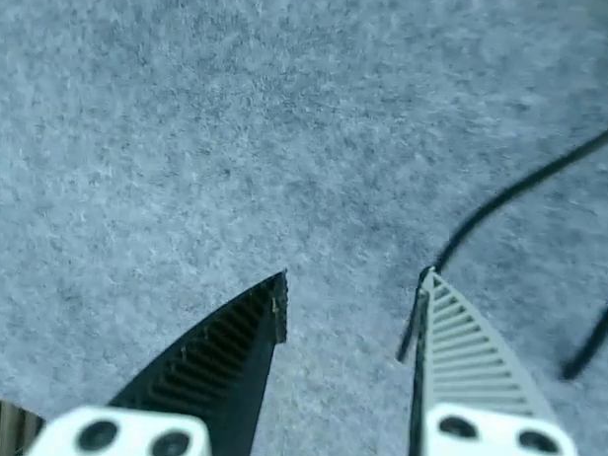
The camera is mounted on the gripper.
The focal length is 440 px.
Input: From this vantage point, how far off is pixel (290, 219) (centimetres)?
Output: I'd estimate 17.4 centimetres.
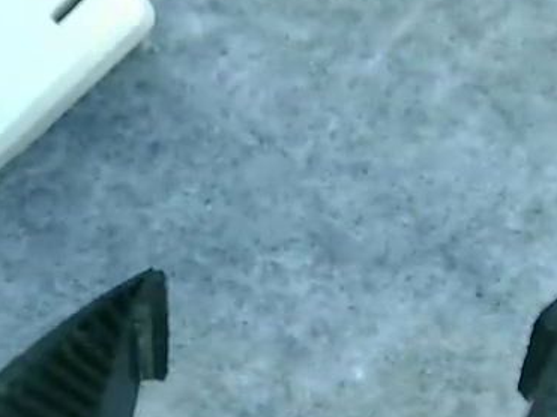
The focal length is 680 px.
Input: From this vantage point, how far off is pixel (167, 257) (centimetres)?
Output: I'd estimate 12.1 centimetres.
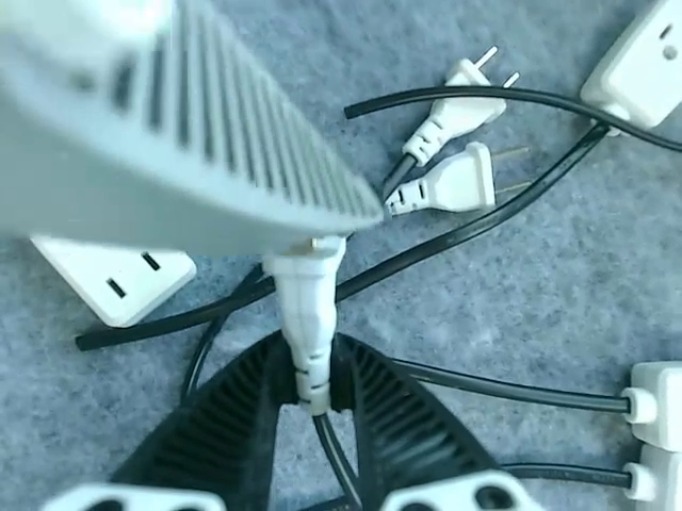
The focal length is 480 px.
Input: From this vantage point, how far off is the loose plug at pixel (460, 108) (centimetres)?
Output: I'd estimate 17.4 centimetres.
